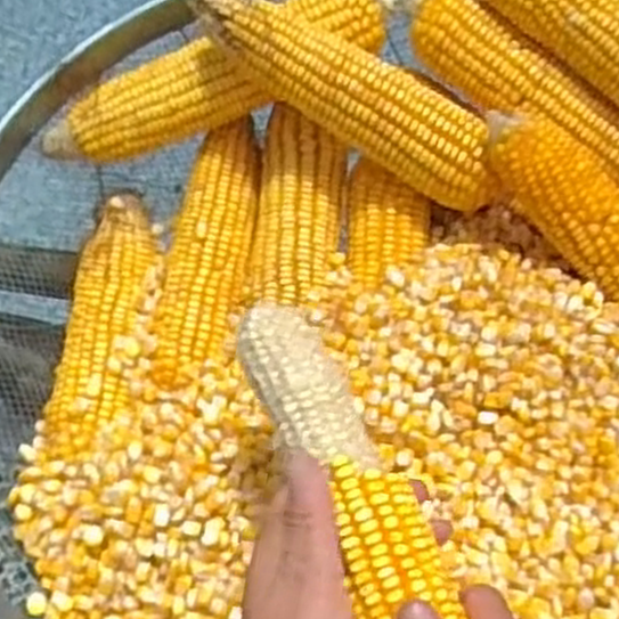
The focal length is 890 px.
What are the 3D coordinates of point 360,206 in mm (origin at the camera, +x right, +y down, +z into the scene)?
(33, -65, 563)

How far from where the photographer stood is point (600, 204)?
49.4 cm

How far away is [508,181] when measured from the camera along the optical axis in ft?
1.649

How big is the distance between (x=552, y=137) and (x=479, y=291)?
97mm

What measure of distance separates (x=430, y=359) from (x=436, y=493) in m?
0.073

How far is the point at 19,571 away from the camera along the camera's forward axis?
1.580ft

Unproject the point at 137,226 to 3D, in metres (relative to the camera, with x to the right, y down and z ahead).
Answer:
(-0.110, -0.053, 0.581)

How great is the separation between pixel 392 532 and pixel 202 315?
0.766ft

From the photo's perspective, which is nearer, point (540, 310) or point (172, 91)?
point (540, 310)

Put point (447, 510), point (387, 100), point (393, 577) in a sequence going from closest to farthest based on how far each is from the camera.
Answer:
point (393, 577) → point (447, 510) → point (387, 100)

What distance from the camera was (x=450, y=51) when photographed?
56.2cm

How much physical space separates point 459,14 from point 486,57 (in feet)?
0.110

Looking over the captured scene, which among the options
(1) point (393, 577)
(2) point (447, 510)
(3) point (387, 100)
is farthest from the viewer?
(3) point (387, 100)

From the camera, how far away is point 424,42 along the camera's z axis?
56.9 cm

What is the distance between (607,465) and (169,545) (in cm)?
23.8

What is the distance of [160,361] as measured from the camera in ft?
1.743

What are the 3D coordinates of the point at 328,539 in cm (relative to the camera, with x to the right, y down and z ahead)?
(0.7, 8.6, 33.0)

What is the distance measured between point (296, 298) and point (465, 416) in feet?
0.415

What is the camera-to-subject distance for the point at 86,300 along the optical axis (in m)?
0.553

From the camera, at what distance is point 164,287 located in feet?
1.828

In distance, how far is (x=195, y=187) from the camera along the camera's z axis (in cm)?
58.3

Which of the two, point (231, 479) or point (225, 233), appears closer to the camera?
point (231, 479)

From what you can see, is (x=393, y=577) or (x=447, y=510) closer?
(x=393, y=577)
